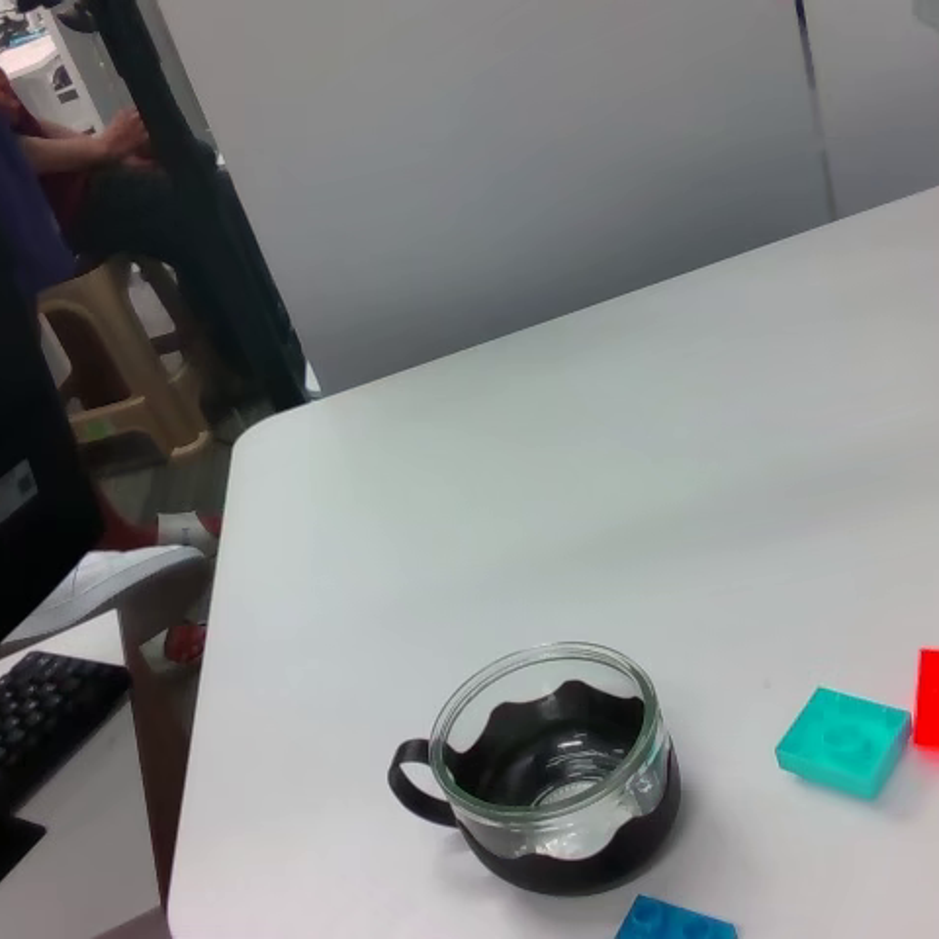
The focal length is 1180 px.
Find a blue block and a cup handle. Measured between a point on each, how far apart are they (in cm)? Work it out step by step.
Blue block: pixel (844, 744), depth ~ 37.5 cm
Cup handle: pixel (435, 810), depth ~ 40.2 cm
Gap in the image plane ~ 13.2 cm
Depth gap = 40.2 - 37.5 = 2.7 cm
Distance = sqrt(gap in the image plane**2 + depth gap**2) = sqrt(13.2**2 + 2.7**2) = 13.5 cm
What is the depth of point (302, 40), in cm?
74.1
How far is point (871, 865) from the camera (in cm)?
34.9
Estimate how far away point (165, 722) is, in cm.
92.8
